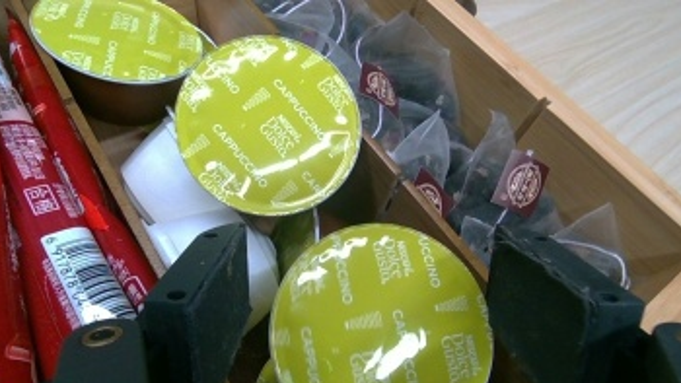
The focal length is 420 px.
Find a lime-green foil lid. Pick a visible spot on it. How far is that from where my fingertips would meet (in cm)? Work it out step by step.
Where the fingertips would meet: pixel (368, 261), depth ≈ 11.4 cm
Lime-green foil lid: pixel (382, 339), depth ≈ 8.8 cm
Forward = object depth − fingertip depth = 8.8 − 11.4 = -2.6 cm
Right of the fingertips ≈ 0.1 cm
Down from the fingertips ≈ 1.5 cm
Distance = √(forward² + right² + down²) = √((-2.6)² + 0.1² + 1.5²) = 3.0 cm
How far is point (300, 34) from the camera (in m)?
0.164
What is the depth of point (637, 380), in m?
0.061
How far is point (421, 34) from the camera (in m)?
0.161
